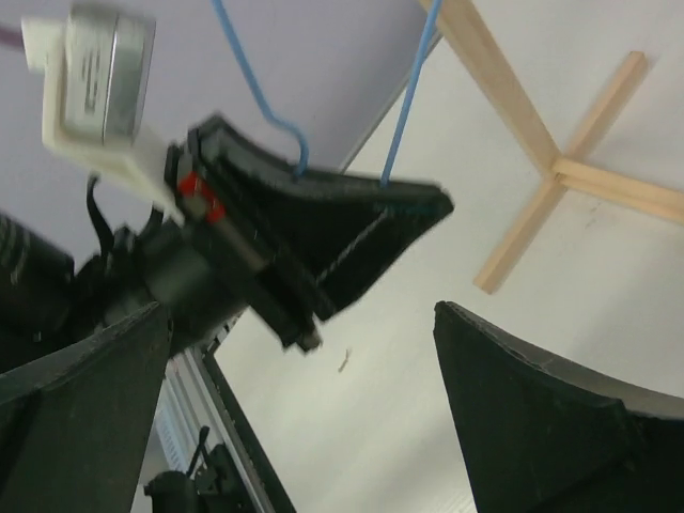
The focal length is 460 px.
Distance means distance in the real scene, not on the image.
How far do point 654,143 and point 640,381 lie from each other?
21.8 cm

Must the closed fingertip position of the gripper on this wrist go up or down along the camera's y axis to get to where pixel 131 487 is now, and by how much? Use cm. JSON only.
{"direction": "down", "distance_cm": 4.2}

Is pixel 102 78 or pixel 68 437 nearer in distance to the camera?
pixel 68 437

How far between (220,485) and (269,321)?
51.5cm

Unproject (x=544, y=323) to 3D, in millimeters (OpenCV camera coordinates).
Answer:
(189, 63, 448)

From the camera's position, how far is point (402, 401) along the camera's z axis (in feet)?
1.66

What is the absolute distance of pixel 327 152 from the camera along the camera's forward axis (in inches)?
30.63

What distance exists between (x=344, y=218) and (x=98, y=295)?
0.11 m

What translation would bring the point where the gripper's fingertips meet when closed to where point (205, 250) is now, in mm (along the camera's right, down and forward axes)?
(-39, -20, 24)

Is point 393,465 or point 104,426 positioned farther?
point 393,465

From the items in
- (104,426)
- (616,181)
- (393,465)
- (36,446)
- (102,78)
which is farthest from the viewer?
(393,465)

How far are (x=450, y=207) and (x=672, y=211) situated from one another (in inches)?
10.61

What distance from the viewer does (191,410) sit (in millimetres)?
712

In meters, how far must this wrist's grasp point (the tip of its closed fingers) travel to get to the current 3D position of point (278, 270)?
0.05

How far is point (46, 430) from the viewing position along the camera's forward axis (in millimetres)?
75

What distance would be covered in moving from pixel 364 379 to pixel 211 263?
1.315 ft

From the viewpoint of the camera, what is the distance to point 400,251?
0.23 m

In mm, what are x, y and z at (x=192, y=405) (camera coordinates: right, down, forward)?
(-237, 237, 714)

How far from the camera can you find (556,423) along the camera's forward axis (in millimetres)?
81

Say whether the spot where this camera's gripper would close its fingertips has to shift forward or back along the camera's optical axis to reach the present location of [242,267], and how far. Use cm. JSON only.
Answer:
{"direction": "forward", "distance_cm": 3.3}

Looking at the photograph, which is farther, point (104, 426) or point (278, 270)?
point (278, 270)

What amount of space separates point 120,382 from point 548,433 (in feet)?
0.30

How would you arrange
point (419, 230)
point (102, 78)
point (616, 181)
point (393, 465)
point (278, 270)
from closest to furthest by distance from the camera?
point (102, 78) → point (278, 270) → point (419, 230) → point (616, 181) → point (393, 465)

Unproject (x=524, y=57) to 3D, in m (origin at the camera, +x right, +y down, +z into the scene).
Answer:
(0.218, -0.240, 0.574)

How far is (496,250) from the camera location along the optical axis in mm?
478

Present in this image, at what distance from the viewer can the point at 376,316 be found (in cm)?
56.6

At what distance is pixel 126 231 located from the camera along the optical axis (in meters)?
0.21
